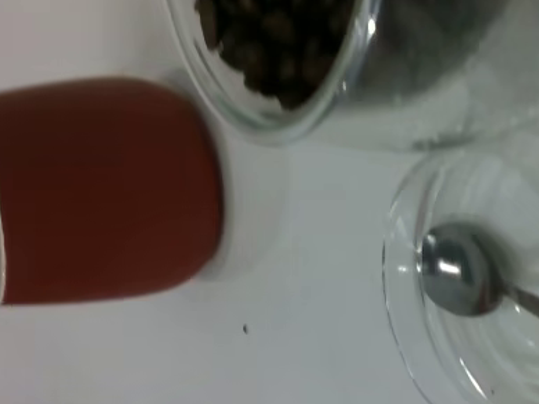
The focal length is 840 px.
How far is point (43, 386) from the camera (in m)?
0.677
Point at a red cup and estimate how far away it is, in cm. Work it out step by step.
Pixel: (92, 200)
Endpoints: (77, 82), (101, 299)
Apparent size = √((101 − 77)² + (299 − 82)²) = 218 px
True size ≈ 8.8 cm
Depth = focal length × true size / apparent size = 840 × 8.8 / 218 = 33.9 cm
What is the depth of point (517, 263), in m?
0.226
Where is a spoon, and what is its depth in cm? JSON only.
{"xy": [456, 283], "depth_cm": 23.9}
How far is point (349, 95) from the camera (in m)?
0.144
